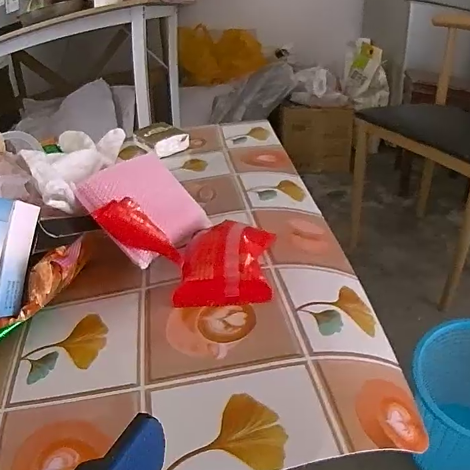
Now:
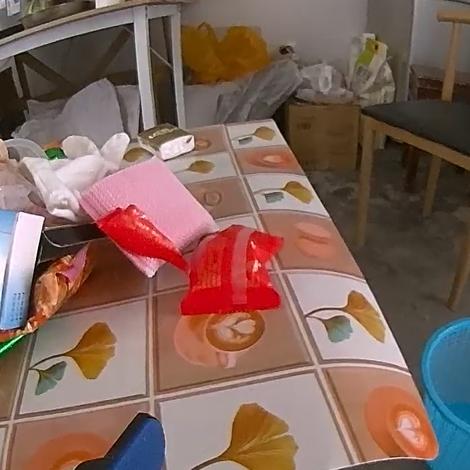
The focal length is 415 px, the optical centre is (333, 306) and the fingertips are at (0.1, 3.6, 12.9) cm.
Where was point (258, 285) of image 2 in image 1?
[250, 278]
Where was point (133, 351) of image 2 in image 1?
[125, 341]
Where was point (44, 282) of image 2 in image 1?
[38, 270]
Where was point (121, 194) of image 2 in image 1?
[116, 186]
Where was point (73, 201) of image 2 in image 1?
[69, 192]
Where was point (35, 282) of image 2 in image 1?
[30, 271]
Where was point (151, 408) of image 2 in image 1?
[142, 398]
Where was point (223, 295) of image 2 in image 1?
[215, 288]
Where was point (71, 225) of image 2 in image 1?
[66, 216]
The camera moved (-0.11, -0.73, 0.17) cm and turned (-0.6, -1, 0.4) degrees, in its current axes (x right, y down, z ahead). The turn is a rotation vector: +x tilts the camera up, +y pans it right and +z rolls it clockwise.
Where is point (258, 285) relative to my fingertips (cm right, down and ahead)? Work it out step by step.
Same point in image 1: (250, 278)
Lens distortion: small
Without the rotation = (250, 278) rotated by (0.6, 1, -0.4) degrees = (257, 274)
Disparity in y = 274 − 285 = -11 px
Pixels from centre = 274 − 306 = -32 px
Depth = (focal length × move down − pixels from centre × move ahead) / disparity = (415 × (-0.73) − (-32) × 0.17) / (-11) = (-302.95 − (-5.44)) / (-11) = -297.51 / (-11) = 27.0 cm
Right of the camera = (x − centre x) × depth / focal length = (258 − 333) × 27.0 / 415 = -4.9 cm
Down from the camera = (y − centre y) × depth / focal length = (285 − 306) × 27.0 / 415 = -1.4 cm
From the fingertips = (right, down, depth) − fingertips = (-4.9, -1.4, 27.0) − (0.1, 3.6, 12.9) = (-5.0, -5.0, 14.1) cm
Would closing now pinch that exact spot? no
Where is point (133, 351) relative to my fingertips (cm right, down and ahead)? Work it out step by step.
Same point in image 1: (125, 341)
Lens distortion: large, but it mostly cancels out here
Without the rotation = (125, 341) rotated by (0.6, 1, -0.4) degrees = (134, 338)
Disparity in y = 338 − 351 = -13 px
Pixels from centre = 338 − 306 = 32 px
Depth = (focal length × move down − pixels from centre × move ahead) / disparity = (415 × (-0.73) − 32 × 0.17) / (-13) = (-302.95 − 5.44) / (-13) = -308.39 / (-13) = 23.7 cm
Right of the camera ≈ -12.5 cm
Down from the camera ≈ 2.8 cm
From the fingertips = (right, down, depth) − fingertips = (-12.5, 2.8, 23.7) − (0.1, 3.6, 12.9) = (-12.6, -0.8, 10.8) cm
Would closing now pinch that exact spot? no
